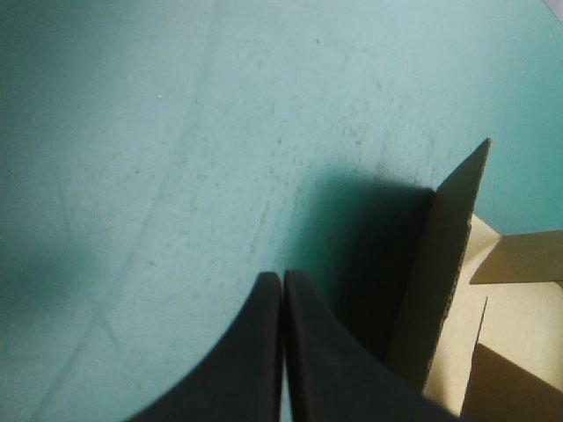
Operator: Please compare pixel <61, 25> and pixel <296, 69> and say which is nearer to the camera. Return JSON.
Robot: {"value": "pixel <61, 25>"}
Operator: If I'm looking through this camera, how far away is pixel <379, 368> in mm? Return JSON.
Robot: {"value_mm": 73}
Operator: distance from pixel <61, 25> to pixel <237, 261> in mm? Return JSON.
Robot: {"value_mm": 160}
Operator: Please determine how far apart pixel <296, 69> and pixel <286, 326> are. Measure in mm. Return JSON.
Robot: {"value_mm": 236}
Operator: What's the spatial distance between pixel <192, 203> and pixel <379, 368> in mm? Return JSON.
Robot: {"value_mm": 195}
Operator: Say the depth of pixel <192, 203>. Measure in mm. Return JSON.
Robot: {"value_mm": 255}
